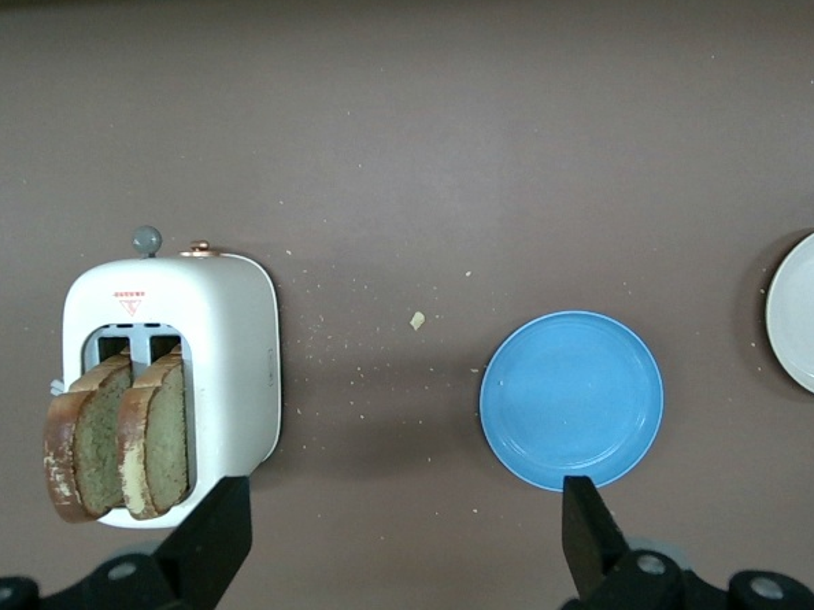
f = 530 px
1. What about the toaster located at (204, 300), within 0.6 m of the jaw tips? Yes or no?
Yes.
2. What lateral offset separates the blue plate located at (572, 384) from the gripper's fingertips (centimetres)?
With respect to the gripper tips, the lateral displacement of the blue plate located at (572, 384) is 15.3 cm to the right.
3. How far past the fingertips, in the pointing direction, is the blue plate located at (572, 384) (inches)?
In the pointing direction, the distance still to close between the jaws and the blue plate located at (572, 384) is 16.3 in.
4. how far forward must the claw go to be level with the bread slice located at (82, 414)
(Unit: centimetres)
Moving straight along its axis, the tool tip reaches the level of the bread slice located at (82, 414) after 19.7 cm.
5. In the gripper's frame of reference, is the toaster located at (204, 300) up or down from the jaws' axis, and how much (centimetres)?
The up/down offset of the toaster located at (204, 300) from the tool axis, in the gripper's frame, is 2.8 cm up.
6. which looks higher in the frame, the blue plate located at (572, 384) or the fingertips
In the frame, the blue plate located at (572, 384) appears higher than the fingertips.
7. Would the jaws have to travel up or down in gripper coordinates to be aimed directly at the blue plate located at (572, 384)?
To aim directly at the blue plate located at (572, 384), the end effector must shift, in its own frame, down.
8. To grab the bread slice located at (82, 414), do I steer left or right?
With respect to the fingers, the bread slice located at (82, 414) is located on the left.
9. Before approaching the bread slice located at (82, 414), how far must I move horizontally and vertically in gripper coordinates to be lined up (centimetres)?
The sideways and vertical offset from the gripper's axis to the bread slice located at (82, 414) is 23.9 cm to the left and 4.4 cm down.
